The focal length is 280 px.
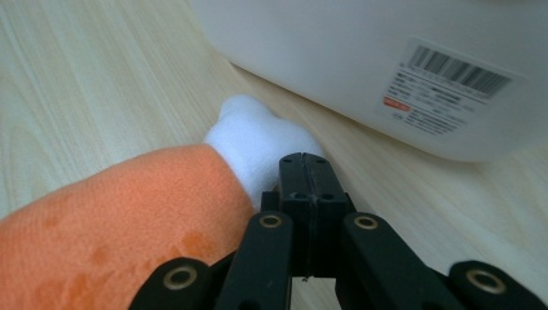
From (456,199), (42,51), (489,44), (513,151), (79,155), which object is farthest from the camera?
(42,51)

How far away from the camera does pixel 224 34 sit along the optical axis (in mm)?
128

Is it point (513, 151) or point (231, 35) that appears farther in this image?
point (231, 35)

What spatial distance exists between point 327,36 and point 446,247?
0.098 metres

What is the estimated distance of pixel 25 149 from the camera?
0.488 feet

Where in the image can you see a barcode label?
(445, 87)

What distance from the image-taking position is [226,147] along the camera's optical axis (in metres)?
0.108

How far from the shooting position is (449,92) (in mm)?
85

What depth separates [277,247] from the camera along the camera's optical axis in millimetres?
61

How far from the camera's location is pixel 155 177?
4.50 inches

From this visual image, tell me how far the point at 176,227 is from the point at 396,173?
0.321ft

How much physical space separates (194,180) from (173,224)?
0.082ft

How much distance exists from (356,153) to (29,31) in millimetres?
221

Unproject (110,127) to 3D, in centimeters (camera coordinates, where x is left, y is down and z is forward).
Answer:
(8.8, -1.5, 15.1)

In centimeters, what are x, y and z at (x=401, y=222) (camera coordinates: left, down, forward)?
(-5.5, 3.0, 12.1)

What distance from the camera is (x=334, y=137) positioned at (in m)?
0.139

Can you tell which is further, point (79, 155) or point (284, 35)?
point (79, 155)

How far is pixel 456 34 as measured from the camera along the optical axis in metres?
0.069
